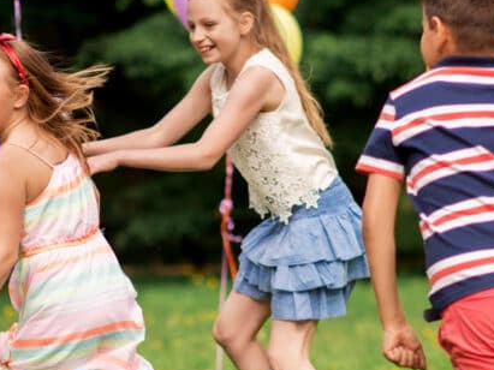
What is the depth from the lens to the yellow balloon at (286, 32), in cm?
877.3
